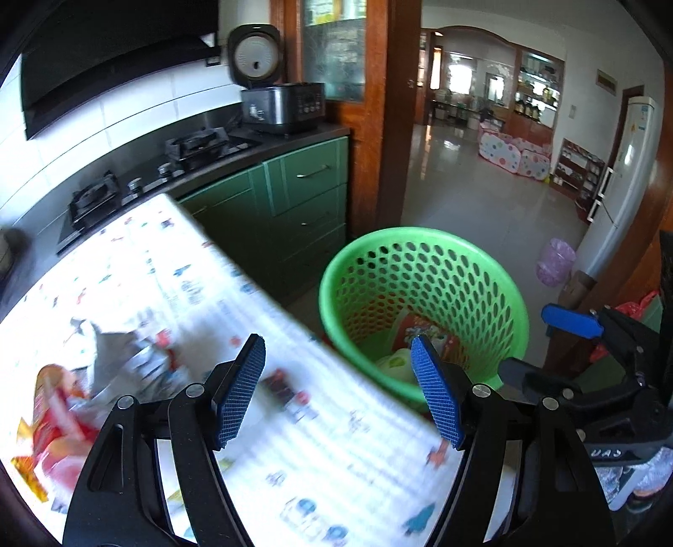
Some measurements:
### checking depth order, the point at (x=449, y=93) or the point at (x=394, y=379) nearer the camera?
The point at (x=394, y=379).

### What distance is the point at (x=184, y=403) from the camera at?
0.063 m.

### Please tell me the depth of the point at (x=445, y=178) as seen from the camera.
2.408 m.

### Looking at this photo, would you say the point at (x=225, y=157) is nearer to the camera than the point at (x=206, y=101)?
Yes.

### What distance separates the point at (x=338, y=52) from the camera?
0.798 m.

